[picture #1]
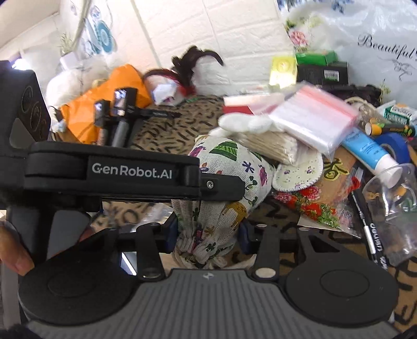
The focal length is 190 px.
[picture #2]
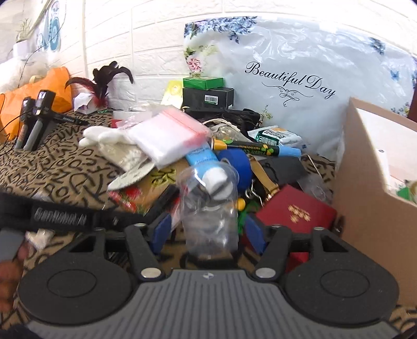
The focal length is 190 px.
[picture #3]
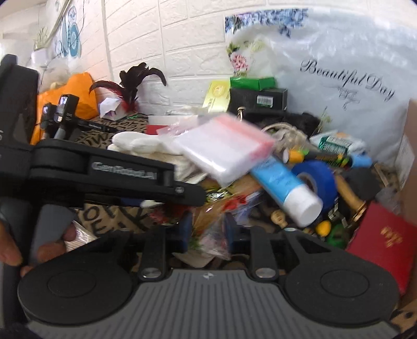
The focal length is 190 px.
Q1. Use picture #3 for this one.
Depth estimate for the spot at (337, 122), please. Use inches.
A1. The spot at (337, 122) has a depth from the camera of 11.0 inches.

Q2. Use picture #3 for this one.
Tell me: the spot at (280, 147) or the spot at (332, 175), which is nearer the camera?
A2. Out of the spot at (280, 147) and the spot at (332, 175), closest to the camera is the spot at (332, 175).

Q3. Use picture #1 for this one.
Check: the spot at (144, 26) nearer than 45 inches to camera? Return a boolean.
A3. true

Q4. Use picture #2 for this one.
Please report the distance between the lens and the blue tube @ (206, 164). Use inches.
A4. The blue tube @ (206, 164) is at a depth of 9.1 inches.

